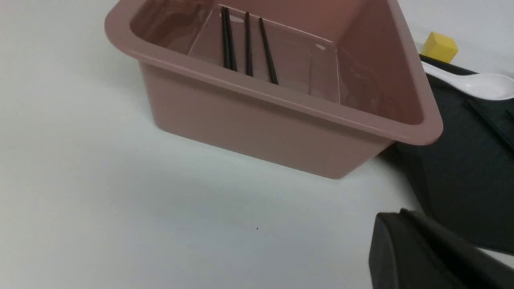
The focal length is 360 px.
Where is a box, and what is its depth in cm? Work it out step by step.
Position in the image: (261, 133)
Opposite edges: (146, 89), (431, 89)
Span in pixels = 431 - 146 = 285 px
Actual span ≈ 20.1 cm
Depth = focal length × actual span / span in pixels = 360 × 20.1 / 285 = 25.4 cm
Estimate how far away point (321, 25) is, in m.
0.449
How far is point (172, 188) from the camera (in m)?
0.249
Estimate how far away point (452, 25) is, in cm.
59.6
